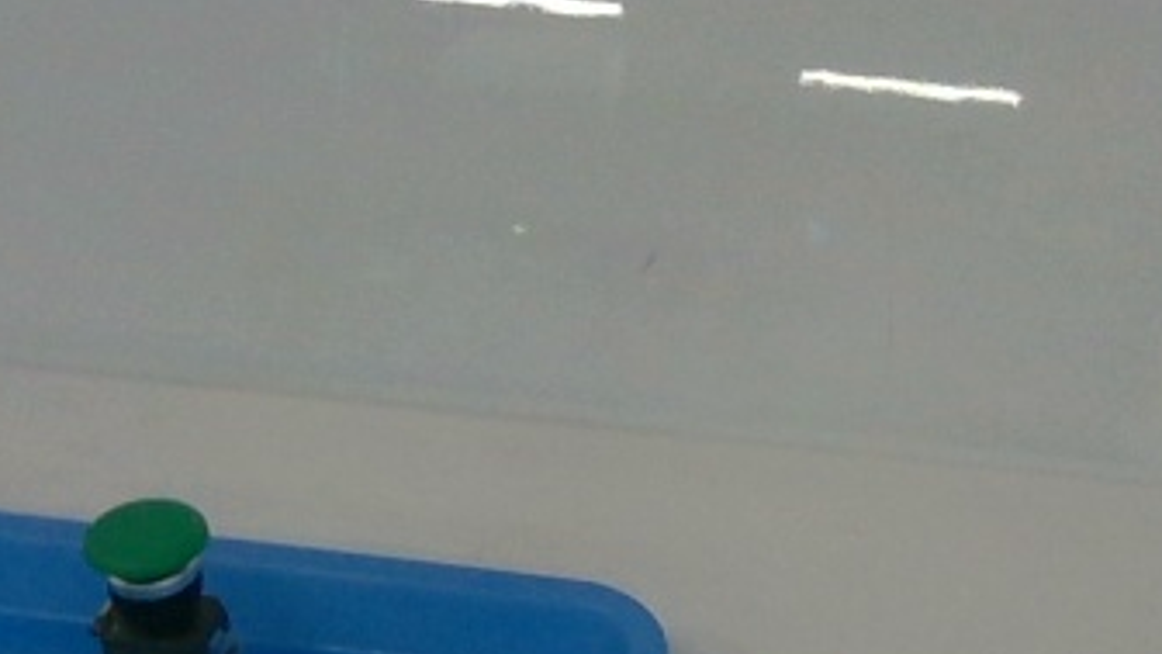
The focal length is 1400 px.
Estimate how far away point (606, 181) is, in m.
0.632
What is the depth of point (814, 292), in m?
0.651
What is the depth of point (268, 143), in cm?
62.8
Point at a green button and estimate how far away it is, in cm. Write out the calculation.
Position in the image: (143, 538)
Endpoints: (84, 541), (205, 541)
Size in pixels = 205 − 84 = 121 px
Real size ≈ 3.7 cm
Distance = focal length × real size ÷ size in pixels = 1400 × 3.7 ÷ 121 = 42.8 cm
